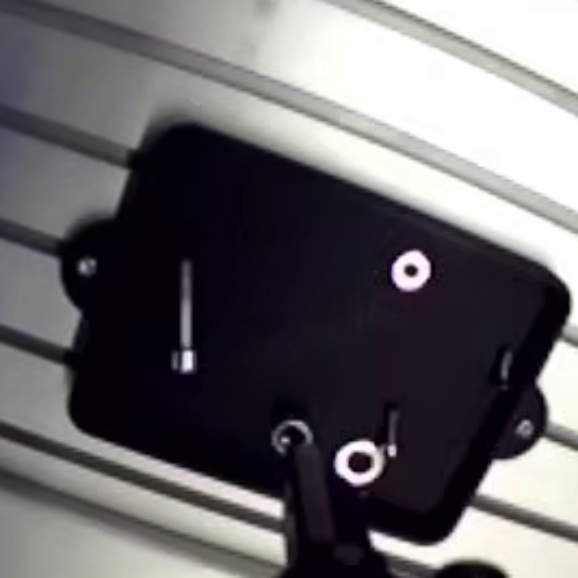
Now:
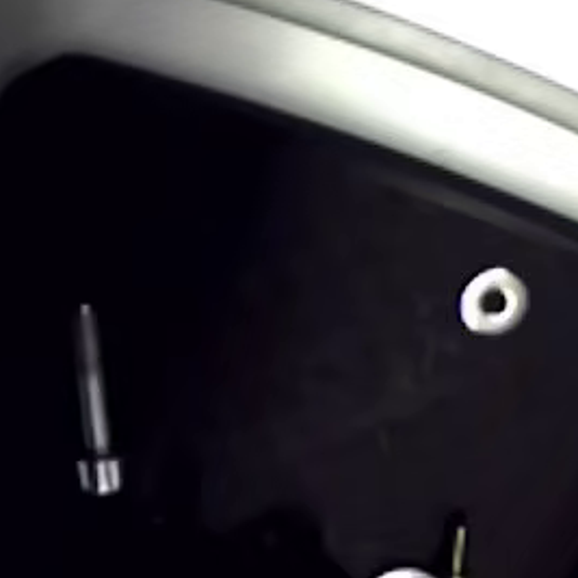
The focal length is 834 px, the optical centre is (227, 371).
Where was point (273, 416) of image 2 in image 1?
[284, 334]
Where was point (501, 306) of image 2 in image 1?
[414, 273]
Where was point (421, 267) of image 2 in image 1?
[369, 249]
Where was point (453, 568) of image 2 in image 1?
[389, 441]
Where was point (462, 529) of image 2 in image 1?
[394, 413]
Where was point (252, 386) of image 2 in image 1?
[273, 315]
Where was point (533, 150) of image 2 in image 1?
[433, 187]
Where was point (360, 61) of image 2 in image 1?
[341, 137]
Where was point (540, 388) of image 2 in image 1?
[439, 324]
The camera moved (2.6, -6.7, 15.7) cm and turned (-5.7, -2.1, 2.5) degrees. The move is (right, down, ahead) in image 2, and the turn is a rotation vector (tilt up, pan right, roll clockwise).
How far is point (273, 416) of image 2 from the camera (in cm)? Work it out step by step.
Match in image 1: (284, 334)
Lens distortion: small
With the camera's turn undone = (284, 334) rotated by (5.7, 2.1, -2.5) degrees = (312, 247)
Disparity in y = 247 − 416 = -169 px
Pixels from centre = 247 − 371 = -124 px
Depth = (focal length × move down − pixels from centre × move ahead) / disparity = (834 × (-6.7) − (-124) × 15.7) / (-169) = (-5587.8 − (-1946.8)) / (-169) = -3641 / (-169) = 21.5 cm
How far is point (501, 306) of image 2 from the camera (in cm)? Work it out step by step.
Match in image 1: (414, 273)
Lens distortion: too large to triangulate
Depth by eye ≈ 20.0 cm
